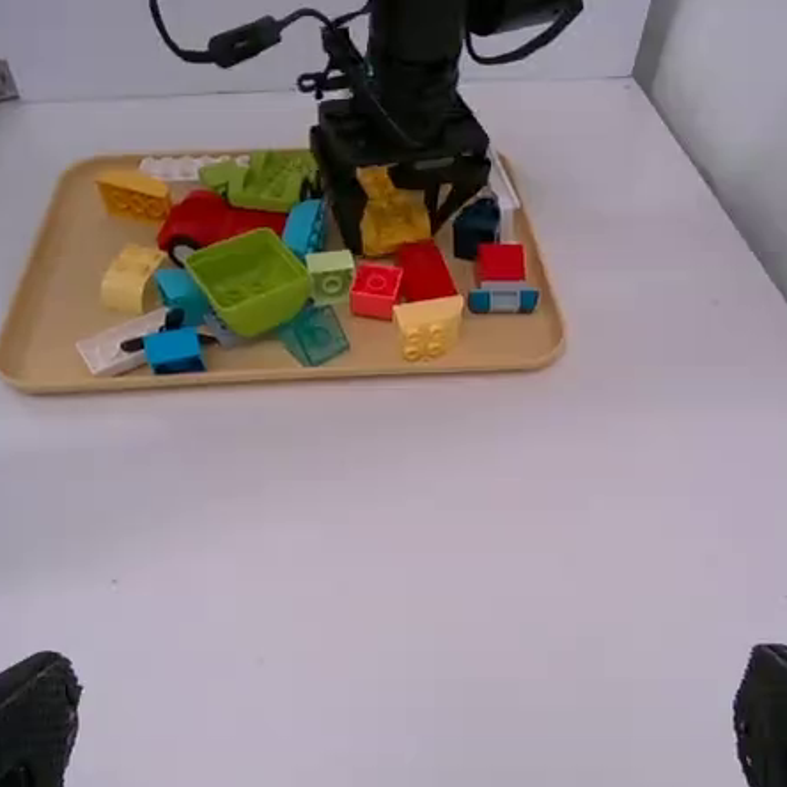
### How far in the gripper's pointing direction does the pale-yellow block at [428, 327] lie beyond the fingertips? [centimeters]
About 36.5 centimeters, forward only.

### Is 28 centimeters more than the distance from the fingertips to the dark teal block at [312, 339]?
no

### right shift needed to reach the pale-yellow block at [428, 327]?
yes

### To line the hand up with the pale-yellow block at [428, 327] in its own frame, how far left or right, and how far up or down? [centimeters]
Move the gripper 1.0 centimeters to the right and 6.2 centimeters down.

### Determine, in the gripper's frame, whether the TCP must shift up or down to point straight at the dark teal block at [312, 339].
In the gripper's frame, pointing straight at the dark teal block at [312, 339] requires the gripper to move down.

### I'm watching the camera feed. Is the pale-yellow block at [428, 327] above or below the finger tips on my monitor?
In the picture, the pale-yellow block at [428, 327] is above the finger tips.

